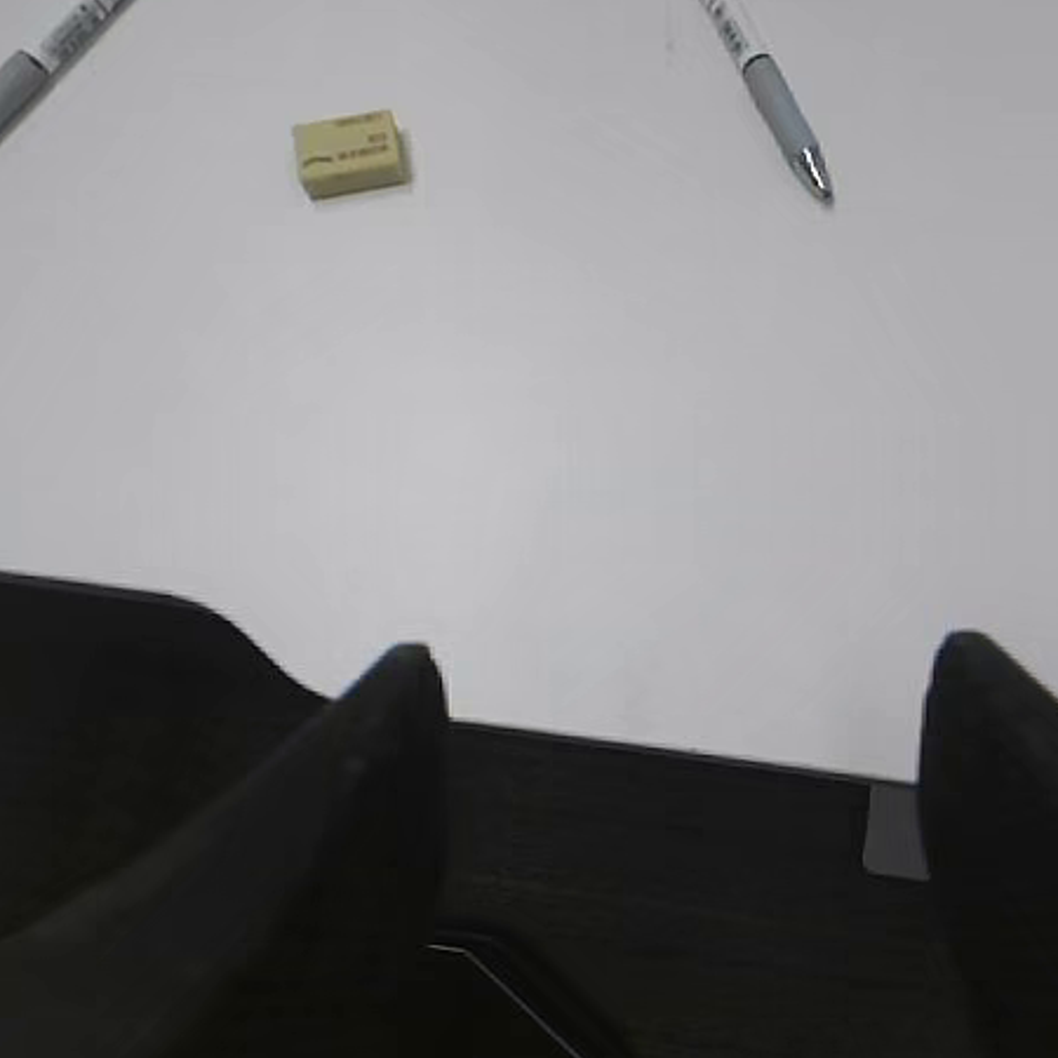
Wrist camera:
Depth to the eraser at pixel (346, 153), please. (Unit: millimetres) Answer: I'd estimate 366 millimetres.
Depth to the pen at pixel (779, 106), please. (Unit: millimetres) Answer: I'd estimate 376 millimetres.
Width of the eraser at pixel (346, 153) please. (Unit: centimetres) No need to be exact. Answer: It's about 3 centimetres across.
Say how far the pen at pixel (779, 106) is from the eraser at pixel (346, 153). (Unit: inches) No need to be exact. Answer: Somewhere around 5 inches.
